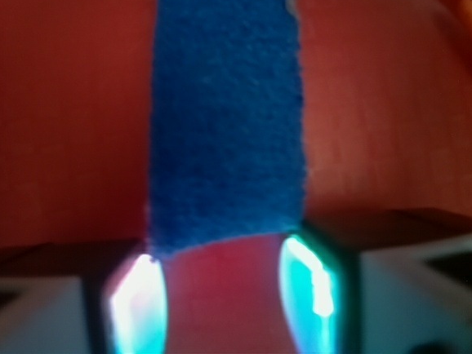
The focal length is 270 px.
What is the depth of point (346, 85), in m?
0.07
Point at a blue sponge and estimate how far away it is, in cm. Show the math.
Pixel: (229, 166)
Edges: (153, 109), (301, 109)
Size in pixels = 301 - 153 = 148 px
Physical size: about 4.1 cm
Depth = focal length * physical size / size in pixels = 270 * 4.1 / 148 = 7.5 cm
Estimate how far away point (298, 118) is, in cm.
7.4
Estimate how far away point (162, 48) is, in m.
0.07
